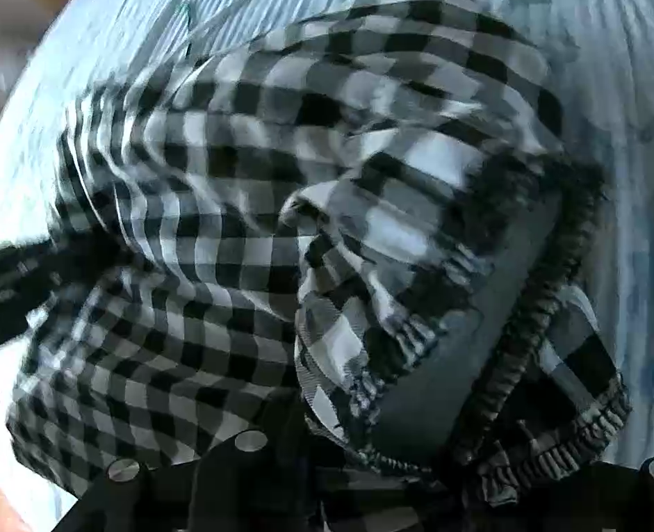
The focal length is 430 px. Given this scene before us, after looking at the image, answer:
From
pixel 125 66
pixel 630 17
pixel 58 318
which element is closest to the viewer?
pixel 630 17

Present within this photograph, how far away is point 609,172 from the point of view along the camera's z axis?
0.373 feet

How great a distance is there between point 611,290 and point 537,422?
6.4 centimetres

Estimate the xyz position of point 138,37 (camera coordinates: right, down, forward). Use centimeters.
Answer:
(-15.4, -17.3, 28.3)

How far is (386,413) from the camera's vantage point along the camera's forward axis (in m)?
0.07

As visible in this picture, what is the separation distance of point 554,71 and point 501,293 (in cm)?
11.1

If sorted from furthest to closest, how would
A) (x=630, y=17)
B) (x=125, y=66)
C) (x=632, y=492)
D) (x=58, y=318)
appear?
(x=125, y=66)
(x=58, y=318)
(x=630, y=17)
(x=632, y=492)

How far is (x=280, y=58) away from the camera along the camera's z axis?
0.378 feet

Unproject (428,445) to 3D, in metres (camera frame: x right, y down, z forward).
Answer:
(0.017, 0.032, 0.072)

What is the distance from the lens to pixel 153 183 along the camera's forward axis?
0.15 m

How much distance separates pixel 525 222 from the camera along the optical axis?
65 mm

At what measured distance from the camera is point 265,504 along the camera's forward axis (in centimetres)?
7.1

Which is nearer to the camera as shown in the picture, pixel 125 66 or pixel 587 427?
pixel 587 427

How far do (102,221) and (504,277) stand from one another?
0.595ft

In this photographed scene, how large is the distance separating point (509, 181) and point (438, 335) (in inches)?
1.09

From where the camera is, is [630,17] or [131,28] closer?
[630,17]

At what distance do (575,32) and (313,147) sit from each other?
0.12 metres

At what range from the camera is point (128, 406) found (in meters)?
0.15

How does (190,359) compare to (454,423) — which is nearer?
(454,423)

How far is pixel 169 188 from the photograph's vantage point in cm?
15.3

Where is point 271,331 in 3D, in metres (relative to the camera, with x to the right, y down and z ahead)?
(-0.019, 0.022, 0.145)

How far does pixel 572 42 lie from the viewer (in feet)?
0.42

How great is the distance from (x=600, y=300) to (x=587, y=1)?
0.12 metres
